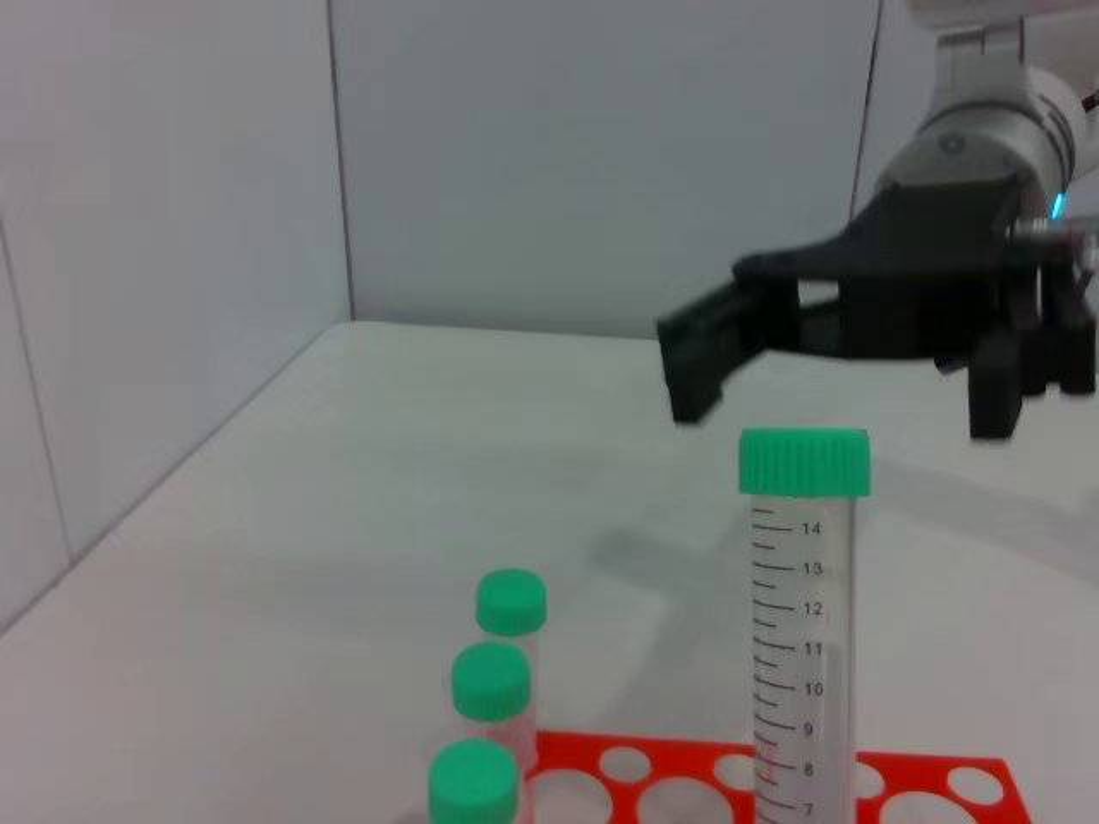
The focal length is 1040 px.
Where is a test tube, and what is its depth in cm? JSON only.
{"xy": [474, 773], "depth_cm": 24.2}
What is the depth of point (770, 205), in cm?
78.6
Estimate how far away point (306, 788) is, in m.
0.40
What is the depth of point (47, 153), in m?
0.47
